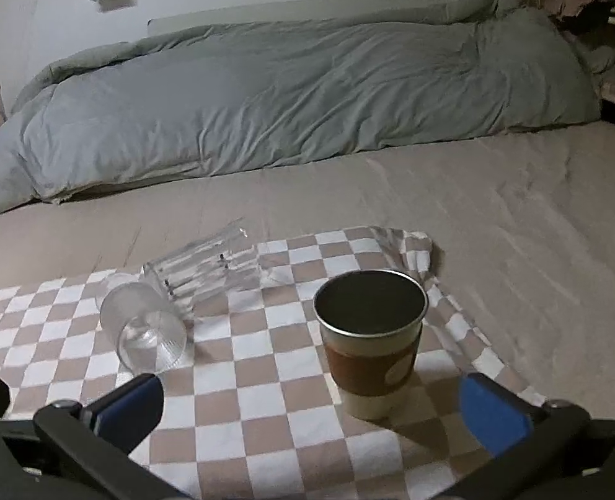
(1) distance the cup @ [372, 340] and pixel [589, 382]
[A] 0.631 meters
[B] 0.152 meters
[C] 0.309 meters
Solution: [C]
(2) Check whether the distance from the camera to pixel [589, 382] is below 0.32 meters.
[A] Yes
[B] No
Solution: [B]
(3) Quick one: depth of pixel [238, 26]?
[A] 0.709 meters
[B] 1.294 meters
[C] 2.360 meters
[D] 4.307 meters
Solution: [B]
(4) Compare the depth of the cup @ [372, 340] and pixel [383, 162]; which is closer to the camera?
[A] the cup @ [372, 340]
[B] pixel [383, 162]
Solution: [A]
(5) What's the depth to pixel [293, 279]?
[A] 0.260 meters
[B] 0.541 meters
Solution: [B]
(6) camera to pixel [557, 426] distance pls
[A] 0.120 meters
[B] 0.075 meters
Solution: [B]
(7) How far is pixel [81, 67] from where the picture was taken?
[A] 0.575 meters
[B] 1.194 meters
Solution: [B]
